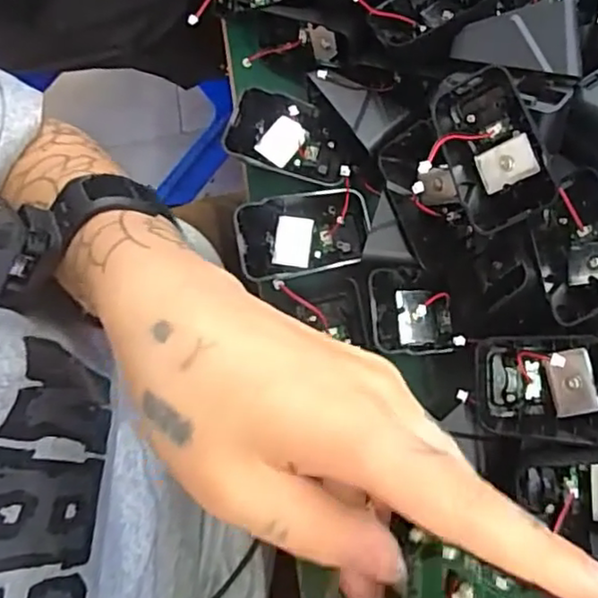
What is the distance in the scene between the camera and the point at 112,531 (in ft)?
1.209

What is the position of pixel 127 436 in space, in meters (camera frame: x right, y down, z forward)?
(-0.084, 0.069, 0.376)

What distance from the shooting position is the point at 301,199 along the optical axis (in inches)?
13.48

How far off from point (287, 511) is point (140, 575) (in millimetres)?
207

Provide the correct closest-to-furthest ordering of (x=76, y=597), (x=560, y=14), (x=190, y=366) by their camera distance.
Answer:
1. (x=190, y=366)
2. (x=560, y=14)
3. (x=76, y=597)

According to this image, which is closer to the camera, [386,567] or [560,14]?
[386,567]

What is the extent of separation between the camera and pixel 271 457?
196mm

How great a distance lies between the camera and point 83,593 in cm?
30.7

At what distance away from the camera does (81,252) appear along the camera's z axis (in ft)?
0.885

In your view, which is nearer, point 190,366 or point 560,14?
point 190,366

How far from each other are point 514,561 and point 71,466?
0.647ft

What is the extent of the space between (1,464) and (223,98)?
775 mm

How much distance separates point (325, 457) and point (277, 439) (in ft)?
0.050

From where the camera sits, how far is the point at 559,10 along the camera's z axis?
10.32 inches

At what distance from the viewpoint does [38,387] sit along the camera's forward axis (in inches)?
10.89

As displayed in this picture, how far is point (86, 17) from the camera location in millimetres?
556

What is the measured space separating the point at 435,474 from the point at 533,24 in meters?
0.219

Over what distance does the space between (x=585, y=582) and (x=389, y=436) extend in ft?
0.206

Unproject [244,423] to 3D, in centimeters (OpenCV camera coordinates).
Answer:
(-1.2, 3.4, 19.7)

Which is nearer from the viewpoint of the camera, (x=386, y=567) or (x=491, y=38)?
(x=386, y=567)

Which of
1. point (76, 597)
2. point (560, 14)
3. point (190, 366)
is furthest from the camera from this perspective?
point (76, 597)

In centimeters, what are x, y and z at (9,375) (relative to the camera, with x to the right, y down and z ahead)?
(-10.0, 2.4, 26.3)

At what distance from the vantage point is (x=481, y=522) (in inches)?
6.70
